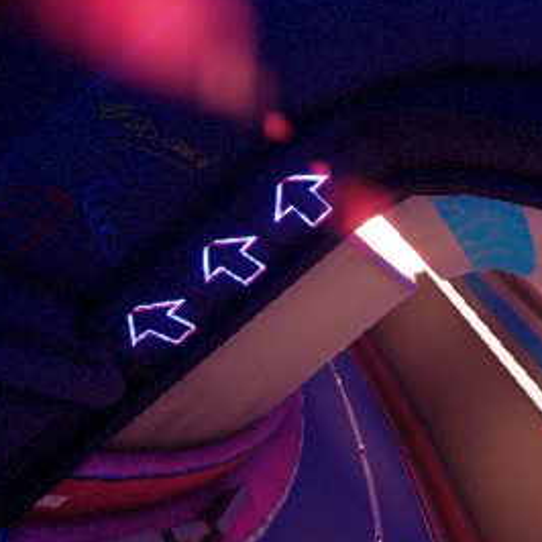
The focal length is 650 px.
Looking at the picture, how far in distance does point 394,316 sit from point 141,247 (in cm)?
4237

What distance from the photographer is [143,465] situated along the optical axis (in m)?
14.5

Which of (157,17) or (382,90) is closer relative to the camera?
(157,17)

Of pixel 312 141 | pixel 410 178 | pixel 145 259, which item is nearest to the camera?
pixel 312 141

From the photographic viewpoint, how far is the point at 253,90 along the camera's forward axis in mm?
7737

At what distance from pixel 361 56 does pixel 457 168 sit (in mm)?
2854

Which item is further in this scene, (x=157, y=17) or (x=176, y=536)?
(x=176, y=536)

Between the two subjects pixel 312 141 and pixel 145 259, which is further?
pixel 145 259

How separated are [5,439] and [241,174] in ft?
16.3

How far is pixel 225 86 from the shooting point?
24.6 ft

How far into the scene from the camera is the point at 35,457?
36.9 feet

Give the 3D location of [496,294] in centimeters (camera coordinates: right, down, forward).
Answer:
(1474, 122, 4282)

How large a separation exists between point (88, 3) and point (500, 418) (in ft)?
122

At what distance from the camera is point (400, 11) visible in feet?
21.7

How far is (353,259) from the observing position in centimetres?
1302

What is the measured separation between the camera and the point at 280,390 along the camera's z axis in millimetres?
17697

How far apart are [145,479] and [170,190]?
8.08 m

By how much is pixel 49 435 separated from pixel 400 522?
23.8m

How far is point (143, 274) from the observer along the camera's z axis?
892cm

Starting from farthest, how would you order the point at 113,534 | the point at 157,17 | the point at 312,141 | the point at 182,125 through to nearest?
the point at 113,534 → the point at 312,141 → the point at 182,125 → the point at 157,17

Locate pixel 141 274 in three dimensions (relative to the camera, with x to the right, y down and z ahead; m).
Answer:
(-1.71, -0.04, 8.94)

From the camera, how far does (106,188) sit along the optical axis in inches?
310

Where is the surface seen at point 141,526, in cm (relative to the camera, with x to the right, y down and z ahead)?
(-274, 531, 1551)
